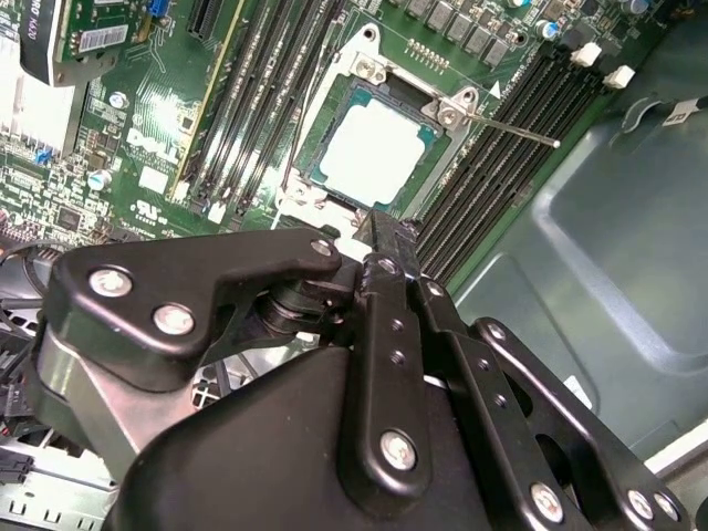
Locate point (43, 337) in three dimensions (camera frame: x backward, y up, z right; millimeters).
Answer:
(-70, -12, -50)

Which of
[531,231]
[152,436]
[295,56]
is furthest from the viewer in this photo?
[531,231]

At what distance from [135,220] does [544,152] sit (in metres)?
0.23

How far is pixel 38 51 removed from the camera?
137 mm

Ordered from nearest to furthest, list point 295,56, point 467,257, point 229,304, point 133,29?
1. point 229,304
2. point 133,29
3. point 295,56
4. point 467,257

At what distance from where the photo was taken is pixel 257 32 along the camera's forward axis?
0.19 m

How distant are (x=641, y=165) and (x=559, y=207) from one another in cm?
4.4

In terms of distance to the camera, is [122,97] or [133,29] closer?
[133,29]

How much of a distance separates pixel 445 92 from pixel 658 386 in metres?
0.15

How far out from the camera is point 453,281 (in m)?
0.27

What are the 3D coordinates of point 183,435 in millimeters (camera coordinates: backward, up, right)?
(-58, -23, -23)

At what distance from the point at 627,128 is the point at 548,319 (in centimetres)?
9.5

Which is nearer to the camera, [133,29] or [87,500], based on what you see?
[133,29]

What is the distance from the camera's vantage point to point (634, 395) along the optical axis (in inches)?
5.69

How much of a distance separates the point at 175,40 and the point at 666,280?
0.739ft

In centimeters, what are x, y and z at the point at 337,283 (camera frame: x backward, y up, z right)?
(-11.3, -0.5, -0.4)

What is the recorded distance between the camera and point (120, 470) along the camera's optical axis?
0.205 feet

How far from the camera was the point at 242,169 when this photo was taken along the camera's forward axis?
227mm

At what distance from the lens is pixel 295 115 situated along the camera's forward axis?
21.5cm

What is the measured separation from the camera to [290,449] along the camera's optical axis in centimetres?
6.3

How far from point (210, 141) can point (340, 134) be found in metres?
0.07

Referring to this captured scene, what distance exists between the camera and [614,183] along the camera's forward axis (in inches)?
7.80

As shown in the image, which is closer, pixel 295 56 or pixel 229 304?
pixel 229 304
